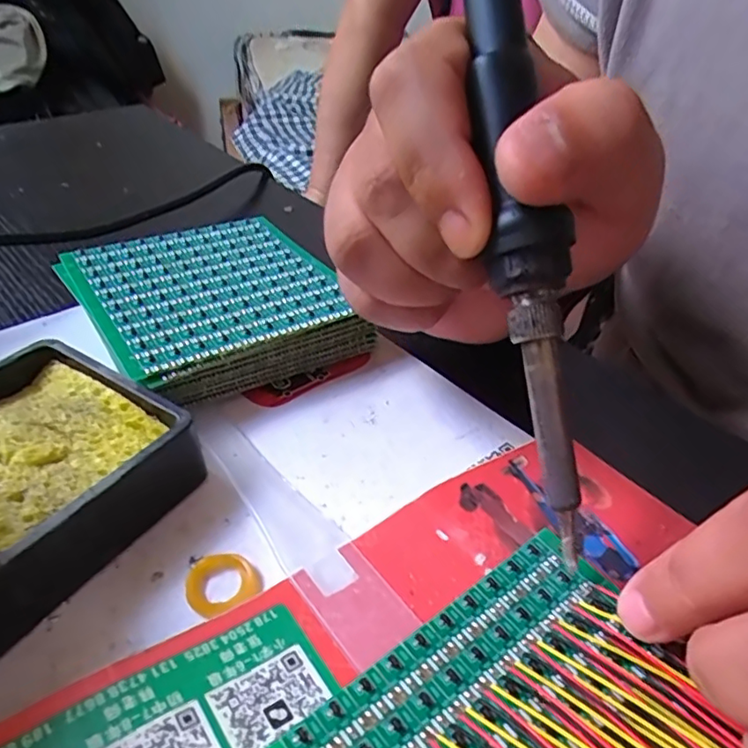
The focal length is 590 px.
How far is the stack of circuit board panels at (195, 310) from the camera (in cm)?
24.1
